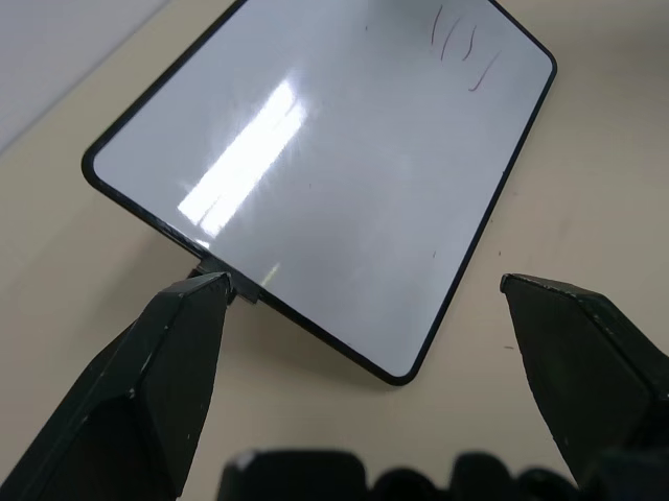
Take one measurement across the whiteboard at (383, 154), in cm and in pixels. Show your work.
Physical size ≈ 19.4 cm
Opposite edges: (204, 34), (484, 222)
Size in the image = √((484 - 204)² + (222 - 34)²) = 337 px
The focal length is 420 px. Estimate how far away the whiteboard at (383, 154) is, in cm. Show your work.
Distance from the camera = focal length × physical size / size in the image = 420 × 19.4 / 337 = 24.2 cm
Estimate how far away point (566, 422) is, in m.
0.076
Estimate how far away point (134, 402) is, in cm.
5.9
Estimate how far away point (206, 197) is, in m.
0.207
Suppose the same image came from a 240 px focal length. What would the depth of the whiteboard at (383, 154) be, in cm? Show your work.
Distance from the camera = focal length × physical size / size in the image = 240 × 19.4 / 337 = 13.8 cm
